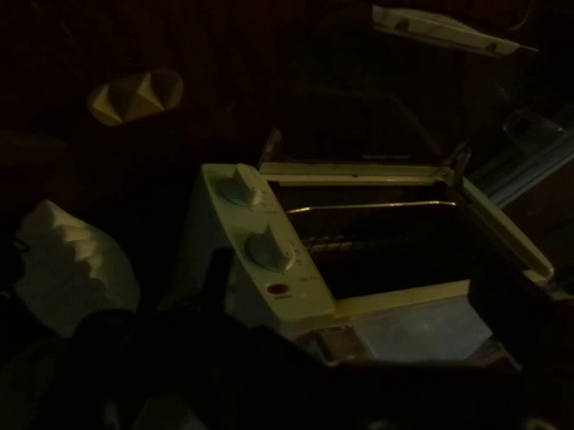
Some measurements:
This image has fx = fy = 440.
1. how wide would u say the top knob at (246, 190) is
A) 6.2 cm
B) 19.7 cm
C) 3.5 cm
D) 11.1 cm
C
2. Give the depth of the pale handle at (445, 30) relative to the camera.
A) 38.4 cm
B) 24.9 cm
A
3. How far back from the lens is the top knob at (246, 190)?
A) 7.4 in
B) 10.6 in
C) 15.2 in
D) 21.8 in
C
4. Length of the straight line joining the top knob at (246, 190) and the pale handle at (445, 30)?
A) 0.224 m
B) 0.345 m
A
